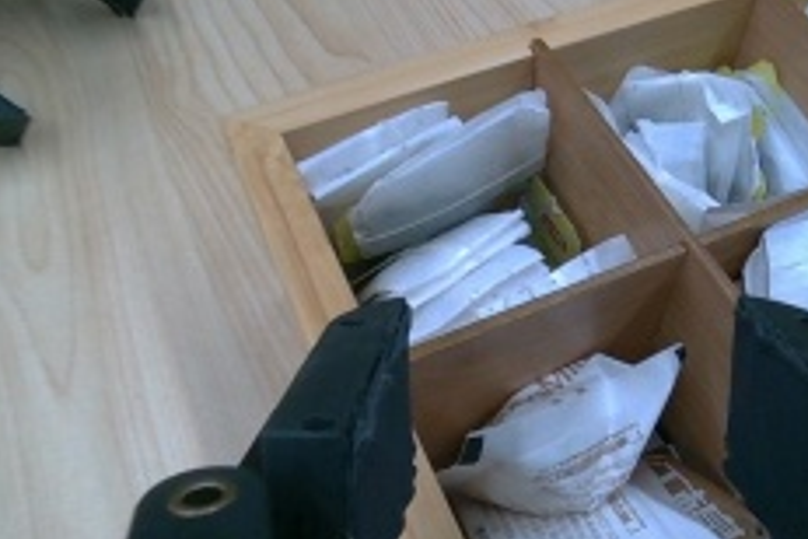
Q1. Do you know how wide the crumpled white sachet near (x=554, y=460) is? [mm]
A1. In reality, the crumpled white sachet near (x=554, y=460) is 28mm wide.

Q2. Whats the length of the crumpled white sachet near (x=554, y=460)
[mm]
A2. Based on the photo, the length of the crumpled white sachet near (x=554, y=460) is estimated at 51mm.

